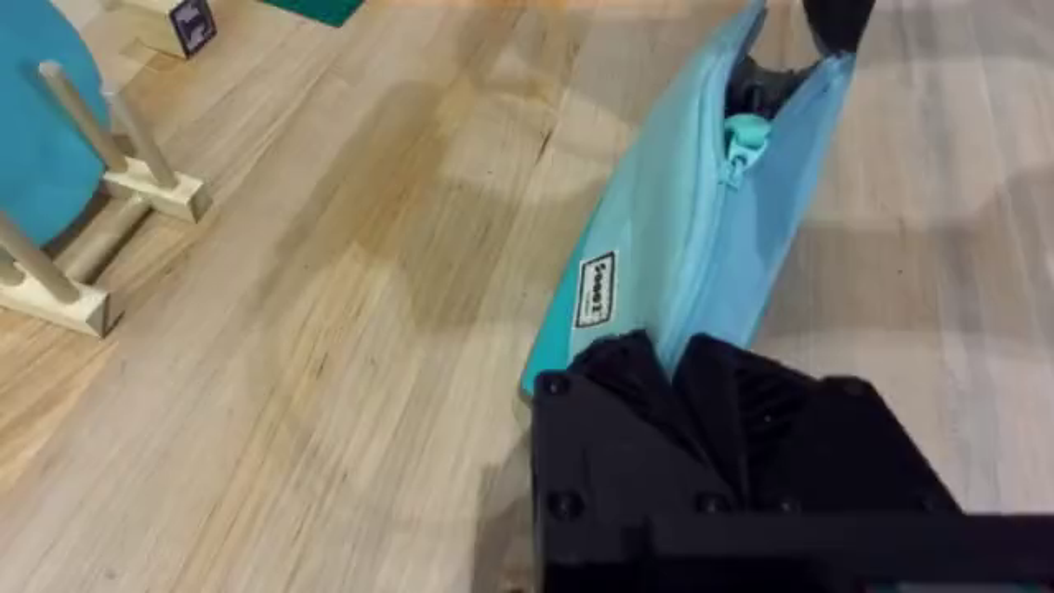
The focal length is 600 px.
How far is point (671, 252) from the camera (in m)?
0.216
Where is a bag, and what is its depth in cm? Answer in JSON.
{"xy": [682, 247], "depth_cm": 21.2}
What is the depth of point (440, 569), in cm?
22.3
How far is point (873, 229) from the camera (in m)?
0.341
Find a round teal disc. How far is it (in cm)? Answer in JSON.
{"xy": [50, 162], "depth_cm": 25.5}
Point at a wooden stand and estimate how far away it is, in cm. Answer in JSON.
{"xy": [50, 294], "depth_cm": 24.1}
